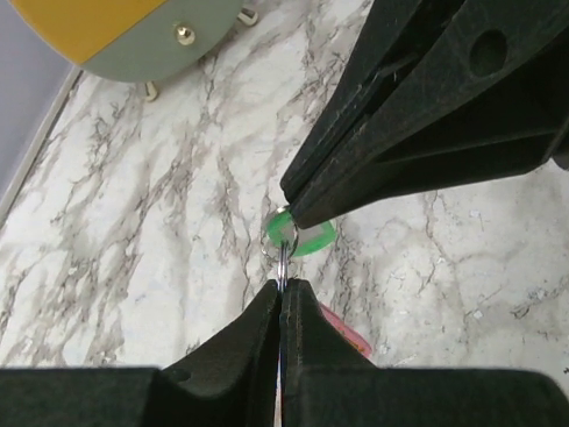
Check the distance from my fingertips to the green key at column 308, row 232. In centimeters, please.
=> 2.4 cm
